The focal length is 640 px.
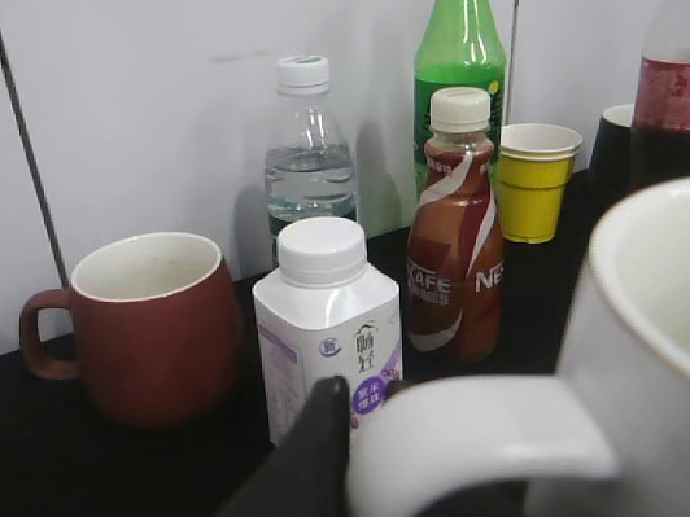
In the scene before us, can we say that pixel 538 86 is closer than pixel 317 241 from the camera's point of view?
No

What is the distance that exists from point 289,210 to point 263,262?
102 millimetres

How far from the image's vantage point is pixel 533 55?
54.7 cm

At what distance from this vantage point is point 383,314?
0.274 m

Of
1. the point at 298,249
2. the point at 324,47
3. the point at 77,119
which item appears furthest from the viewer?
the point at 324,47

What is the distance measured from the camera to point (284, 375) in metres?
0.283

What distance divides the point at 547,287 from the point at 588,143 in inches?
9.74

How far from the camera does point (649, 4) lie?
601 millimetres

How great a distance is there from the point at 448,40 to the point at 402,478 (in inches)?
14.43

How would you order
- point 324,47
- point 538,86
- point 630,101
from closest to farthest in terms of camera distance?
point 324,47 → point 538,86 → point 630,101

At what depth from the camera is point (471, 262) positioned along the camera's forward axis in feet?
1.128

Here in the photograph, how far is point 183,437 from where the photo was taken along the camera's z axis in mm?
327

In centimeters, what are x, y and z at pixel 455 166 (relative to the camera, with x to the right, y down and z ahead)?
(5.8, -4.8, 33.3)

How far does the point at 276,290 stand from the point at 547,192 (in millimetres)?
291

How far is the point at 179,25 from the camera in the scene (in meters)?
0.391

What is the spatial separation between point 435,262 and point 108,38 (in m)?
0.228

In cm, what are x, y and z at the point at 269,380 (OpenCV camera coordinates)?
(-3.6, 5.7, 30.0)

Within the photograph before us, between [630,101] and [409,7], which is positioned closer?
[409,7]

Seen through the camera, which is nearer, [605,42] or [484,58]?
[484,58]

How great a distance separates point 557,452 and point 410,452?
0.055 feet

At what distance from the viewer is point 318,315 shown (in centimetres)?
26.3

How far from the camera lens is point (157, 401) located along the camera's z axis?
1.051 feet

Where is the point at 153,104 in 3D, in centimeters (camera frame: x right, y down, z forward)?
(-11.9, -9.6, 39.9)
